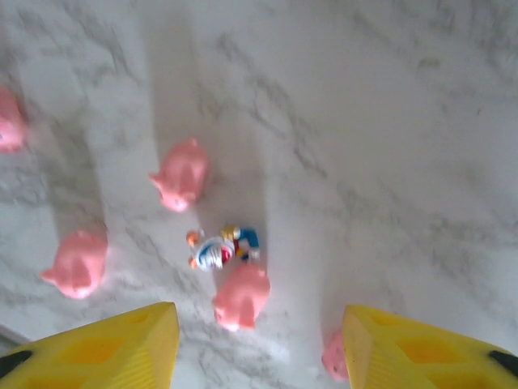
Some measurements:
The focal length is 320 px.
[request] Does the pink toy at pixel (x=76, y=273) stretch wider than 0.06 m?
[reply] no
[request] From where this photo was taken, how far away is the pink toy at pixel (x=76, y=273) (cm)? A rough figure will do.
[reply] 21 cm.
